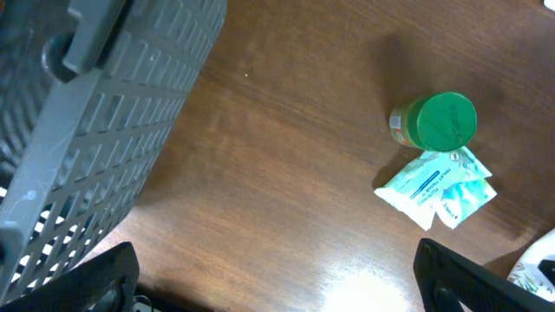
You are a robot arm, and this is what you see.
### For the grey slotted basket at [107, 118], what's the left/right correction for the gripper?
11.1 cm to the left

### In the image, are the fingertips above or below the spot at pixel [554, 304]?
Above

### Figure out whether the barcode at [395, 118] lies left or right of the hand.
Right

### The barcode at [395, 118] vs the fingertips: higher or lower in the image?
Higher

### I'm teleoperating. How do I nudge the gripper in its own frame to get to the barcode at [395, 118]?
15.0 cm to the right, 4.2 cm down, 27.6 cm forward

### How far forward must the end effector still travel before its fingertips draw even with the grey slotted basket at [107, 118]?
About 10.3 cm

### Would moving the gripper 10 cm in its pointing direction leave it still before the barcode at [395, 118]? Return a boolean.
True

